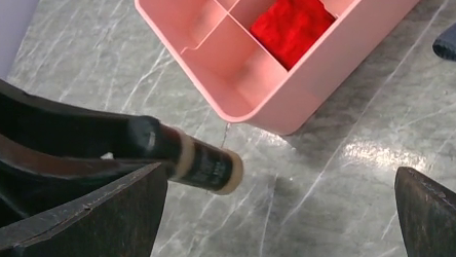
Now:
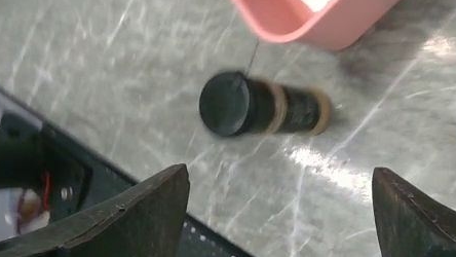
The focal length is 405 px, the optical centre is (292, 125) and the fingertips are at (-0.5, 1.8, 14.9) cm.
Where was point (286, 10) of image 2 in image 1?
[243, 102]
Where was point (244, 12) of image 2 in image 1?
[211, 103]
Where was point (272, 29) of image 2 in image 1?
[232, 114]
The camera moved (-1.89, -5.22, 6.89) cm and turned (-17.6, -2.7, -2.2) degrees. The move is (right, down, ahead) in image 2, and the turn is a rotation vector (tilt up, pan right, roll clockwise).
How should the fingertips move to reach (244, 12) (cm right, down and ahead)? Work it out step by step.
Same point in image 1: (211, 103)
Lens distortion: small
Corrected for the turn = (211, 103) rotated by (17.6, 2.7, 2.2) degrees = (229, -30)
Parallax in y = -30 − 12 = -42 px
Pixels from centre = -30 − 125 = -155 px
Depth = (focal length × move down − pixels from centre × move ahead) ÷ parallax = (405 × (-5.22) − (-155) × 6.89) ÷ (-42) = (-2114.1 − (-1067.95)) ÷ (-42) = -1046.15 ÷ (-42) = 24.9 cm
Right of the camera = (x − centre x) × depth ÷ focal length = (244 − 292) × 24.9 ÷ 405 = -3.0 cm
Down from the camera = (y − centre y) × depth ÷ focal length = (12 − 125) × 24.9 ÷ 405 = -6.9 cm
From the fingertips = (right, down, depth) − fingertips = (-3.0, -6.9, 24.9) − (-0.5, 1.8, 14.9) = (-2.5, -8.7, 10.0) cm
Would the fingertips close on that exact spot? no
